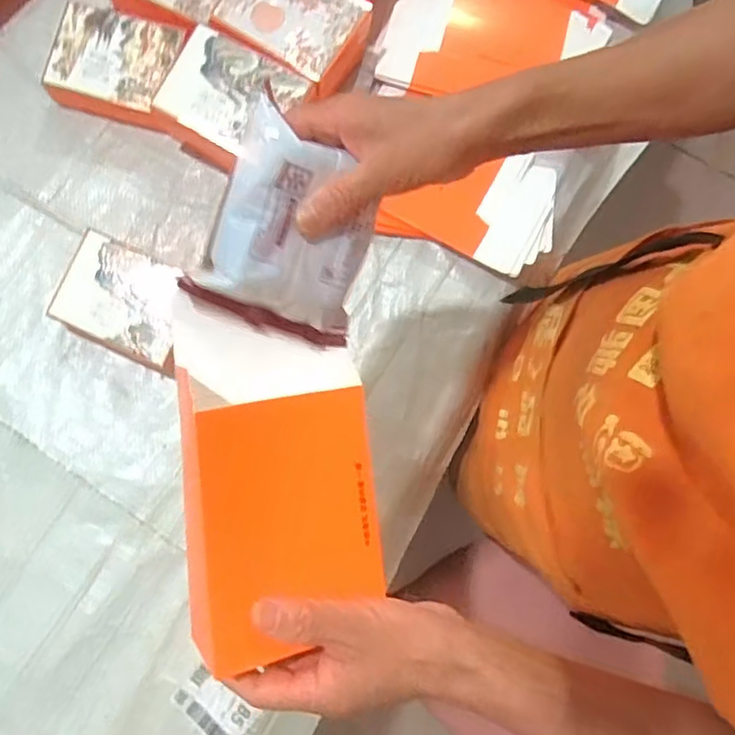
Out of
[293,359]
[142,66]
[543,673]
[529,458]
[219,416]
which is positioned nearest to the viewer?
[219,416]

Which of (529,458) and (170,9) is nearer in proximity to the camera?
(529,458)

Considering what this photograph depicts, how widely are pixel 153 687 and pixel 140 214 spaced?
1.570ft

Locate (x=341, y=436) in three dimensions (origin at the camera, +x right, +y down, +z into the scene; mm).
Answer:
(-14, 36, 344)

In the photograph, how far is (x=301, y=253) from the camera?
0.346m

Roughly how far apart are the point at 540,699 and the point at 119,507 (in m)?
0.461

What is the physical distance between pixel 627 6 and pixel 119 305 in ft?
2.099

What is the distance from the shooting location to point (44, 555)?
0.633m

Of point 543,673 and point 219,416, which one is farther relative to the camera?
point 543,673

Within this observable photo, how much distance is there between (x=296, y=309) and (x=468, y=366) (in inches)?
14.39

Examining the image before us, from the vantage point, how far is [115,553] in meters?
0.640

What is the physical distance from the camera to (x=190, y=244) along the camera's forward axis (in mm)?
679

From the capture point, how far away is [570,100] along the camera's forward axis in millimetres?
346

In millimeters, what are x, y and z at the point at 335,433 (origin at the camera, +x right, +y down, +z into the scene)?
(-18, 34, 341)

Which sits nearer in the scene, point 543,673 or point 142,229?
point 543,673

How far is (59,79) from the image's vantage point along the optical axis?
63.5 cm

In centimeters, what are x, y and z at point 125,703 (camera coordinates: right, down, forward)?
(-23.4, 32.1, 62.3)

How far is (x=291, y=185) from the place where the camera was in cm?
32.9

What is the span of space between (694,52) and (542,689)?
33.3 centimetres

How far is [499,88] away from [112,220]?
1.579ft

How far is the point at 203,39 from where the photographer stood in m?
0.596

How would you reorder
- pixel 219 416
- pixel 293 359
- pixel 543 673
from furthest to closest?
pixel 293 359
pixel 543 673
pixel 219 416

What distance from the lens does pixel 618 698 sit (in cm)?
33.8
